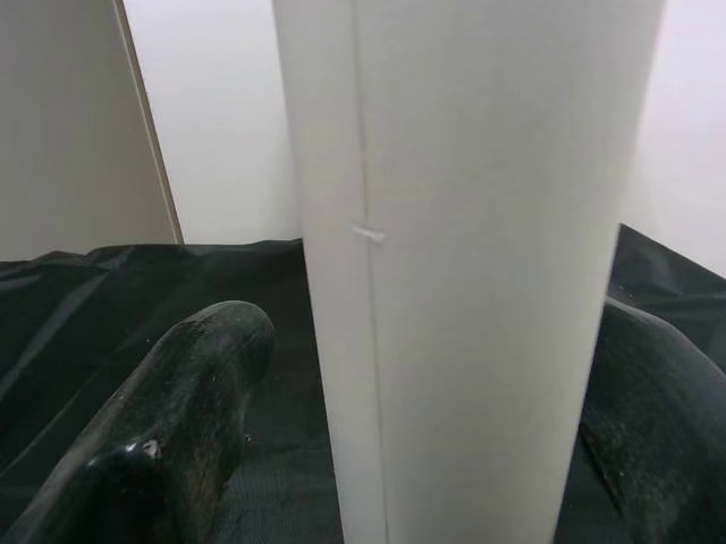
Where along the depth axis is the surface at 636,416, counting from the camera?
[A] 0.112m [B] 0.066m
B
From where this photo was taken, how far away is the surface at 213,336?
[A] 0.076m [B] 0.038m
A
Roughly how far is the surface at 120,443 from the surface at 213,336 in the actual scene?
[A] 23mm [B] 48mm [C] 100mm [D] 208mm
A
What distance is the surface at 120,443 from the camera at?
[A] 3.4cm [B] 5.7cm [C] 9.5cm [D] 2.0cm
B
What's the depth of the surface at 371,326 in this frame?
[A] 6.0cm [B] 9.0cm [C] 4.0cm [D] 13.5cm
A
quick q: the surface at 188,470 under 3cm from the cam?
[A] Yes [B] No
B
